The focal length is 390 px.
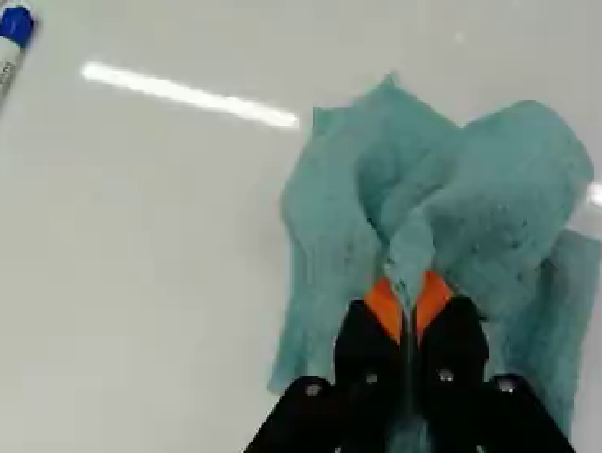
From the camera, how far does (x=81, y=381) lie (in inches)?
10.77

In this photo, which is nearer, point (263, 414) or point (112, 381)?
point (263, 414)

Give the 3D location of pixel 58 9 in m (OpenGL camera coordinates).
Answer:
(-0.183, 0.170, -0.356)

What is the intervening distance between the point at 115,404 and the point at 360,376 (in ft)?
0.669

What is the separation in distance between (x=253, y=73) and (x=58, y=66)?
149 millimetres

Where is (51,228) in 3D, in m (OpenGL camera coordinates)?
(-0.158, -0.001, -0.306)

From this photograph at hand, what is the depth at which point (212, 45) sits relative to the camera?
311mm

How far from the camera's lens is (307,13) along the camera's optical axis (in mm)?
298

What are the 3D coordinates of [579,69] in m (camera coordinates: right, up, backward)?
(0.190, 0.110, -0.231)

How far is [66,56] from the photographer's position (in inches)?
13.44

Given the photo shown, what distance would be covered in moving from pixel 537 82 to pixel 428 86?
0.247ft

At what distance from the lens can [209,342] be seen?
0.257m

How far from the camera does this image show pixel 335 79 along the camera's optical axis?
278 millimetres

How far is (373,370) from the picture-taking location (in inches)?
4.30

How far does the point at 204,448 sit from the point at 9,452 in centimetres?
11.9

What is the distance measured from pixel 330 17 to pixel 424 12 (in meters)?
0.069

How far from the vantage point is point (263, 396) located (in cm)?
24.0

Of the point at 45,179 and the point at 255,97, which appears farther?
the point at 45,179

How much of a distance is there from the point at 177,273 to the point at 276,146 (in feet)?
0.333

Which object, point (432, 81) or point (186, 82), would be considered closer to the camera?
point (432, 81)

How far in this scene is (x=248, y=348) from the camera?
0.249 metres

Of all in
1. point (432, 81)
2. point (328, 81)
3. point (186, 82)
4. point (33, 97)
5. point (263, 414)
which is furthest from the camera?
point (33, 97)

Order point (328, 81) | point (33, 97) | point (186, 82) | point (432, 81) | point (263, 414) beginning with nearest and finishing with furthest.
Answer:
point (263, 414) → point (432, 81) → point (328, 81) → point (186, 82) → point (33, 97)
